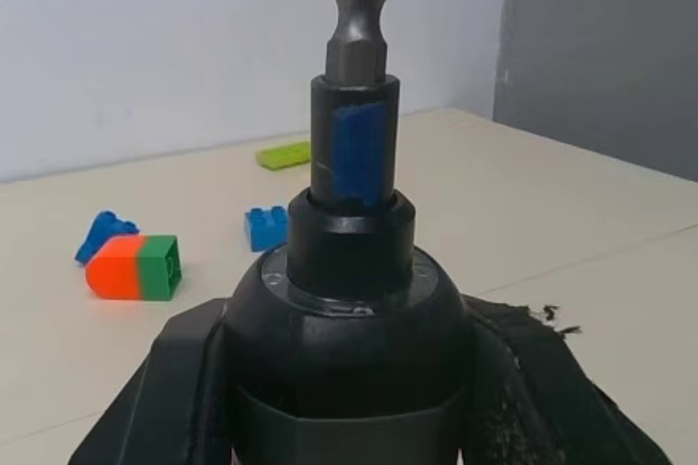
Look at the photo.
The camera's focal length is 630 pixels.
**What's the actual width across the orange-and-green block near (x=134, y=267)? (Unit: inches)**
2 inches

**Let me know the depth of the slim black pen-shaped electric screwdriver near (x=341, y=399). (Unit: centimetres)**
7 centimetres

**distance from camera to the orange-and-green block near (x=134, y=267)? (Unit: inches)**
15 inches

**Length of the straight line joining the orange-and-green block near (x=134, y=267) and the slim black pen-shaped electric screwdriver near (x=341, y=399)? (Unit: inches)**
12 inches

